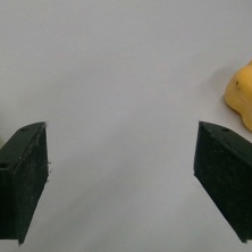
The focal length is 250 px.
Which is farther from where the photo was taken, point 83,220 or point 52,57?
point 52,57

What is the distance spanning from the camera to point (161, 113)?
0.651 ft

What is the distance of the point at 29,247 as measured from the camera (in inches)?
5.31

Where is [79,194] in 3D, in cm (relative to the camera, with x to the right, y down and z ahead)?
(-3.0, 4.4, 15.5)

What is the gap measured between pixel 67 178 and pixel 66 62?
108mm

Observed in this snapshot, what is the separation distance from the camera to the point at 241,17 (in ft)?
0.92

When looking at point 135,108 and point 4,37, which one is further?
point 4,37

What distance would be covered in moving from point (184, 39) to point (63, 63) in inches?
4.77

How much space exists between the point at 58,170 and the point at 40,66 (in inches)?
3.89

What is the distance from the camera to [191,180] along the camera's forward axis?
172 mm

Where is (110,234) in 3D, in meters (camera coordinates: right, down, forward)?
(-0.009, 0.064, 0.146)

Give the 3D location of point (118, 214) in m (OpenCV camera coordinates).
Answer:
(-0.005, 0.055, 0.152)

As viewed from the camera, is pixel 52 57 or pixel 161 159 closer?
pixel 161 159

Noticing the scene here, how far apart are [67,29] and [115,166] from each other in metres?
0.15

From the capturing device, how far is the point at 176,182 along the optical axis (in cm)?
17.0

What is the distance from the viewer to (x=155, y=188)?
0.17m

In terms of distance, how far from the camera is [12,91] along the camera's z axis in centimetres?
19.0

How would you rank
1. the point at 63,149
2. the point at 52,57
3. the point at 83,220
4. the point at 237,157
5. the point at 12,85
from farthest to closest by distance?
1. the point at 52,57
2. the point at 12,85
3. the point at 63,149
4. the point at 83,220
5. the point at 237,157

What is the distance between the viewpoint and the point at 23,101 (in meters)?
0.19

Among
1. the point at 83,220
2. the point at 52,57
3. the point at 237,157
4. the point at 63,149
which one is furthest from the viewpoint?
the point at 52,57

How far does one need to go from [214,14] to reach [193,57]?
78 millimetres

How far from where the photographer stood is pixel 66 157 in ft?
0.55

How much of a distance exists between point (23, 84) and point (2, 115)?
0.03m
